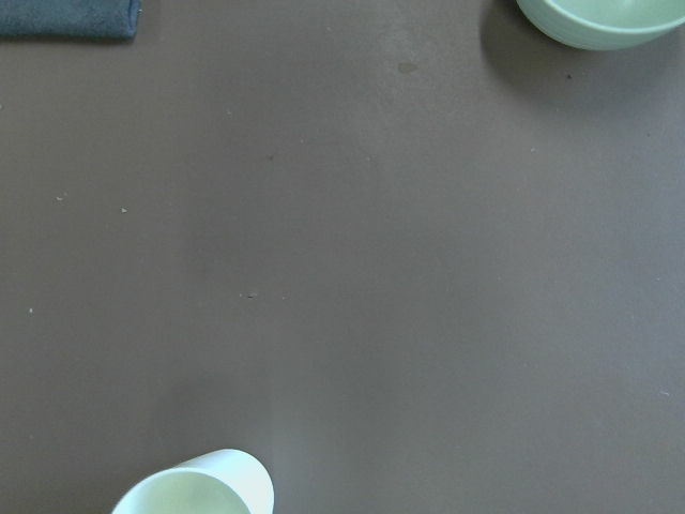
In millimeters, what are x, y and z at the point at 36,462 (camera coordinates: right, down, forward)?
(-195, 131, 313)

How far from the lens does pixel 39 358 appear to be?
0.322m

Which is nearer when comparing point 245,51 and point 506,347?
point 506,347

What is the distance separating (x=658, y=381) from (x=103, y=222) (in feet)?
1.226

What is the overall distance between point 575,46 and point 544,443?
25.0 centimetres

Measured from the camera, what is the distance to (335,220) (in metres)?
0.329

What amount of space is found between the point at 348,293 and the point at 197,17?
225mm

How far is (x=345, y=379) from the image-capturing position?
314 millimetres

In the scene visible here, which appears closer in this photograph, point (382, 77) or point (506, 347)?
point (506, 347)

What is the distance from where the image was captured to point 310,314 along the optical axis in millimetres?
321

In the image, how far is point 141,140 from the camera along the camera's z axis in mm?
341

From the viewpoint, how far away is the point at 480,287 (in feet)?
1.049

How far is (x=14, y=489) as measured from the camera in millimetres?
311

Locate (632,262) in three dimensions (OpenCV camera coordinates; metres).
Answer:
(0.186, 0.005, 0.319)

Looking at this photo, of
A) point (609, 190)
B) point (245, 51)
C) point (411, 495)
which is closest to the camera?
point (411, 495)

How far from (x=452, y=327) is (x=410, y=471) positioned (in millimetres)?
93

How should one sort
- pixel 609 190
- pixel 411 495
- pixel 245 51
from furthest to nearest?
pixel 245 51, pixel 609 190, pixel 411 495

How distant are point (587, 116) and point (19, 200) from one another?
0.390 meters

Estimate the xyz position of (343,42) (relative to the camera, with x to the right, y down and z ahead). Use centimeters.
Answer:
(-0.1, -14.9, 34.7)

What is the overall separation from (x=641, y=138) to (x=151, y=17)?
0.350m

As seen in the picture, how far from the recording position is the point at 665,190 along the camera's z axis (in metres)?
0.325

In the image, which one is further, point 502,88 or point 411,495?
point 502,88

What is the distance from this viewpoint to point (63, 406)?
31.8cm
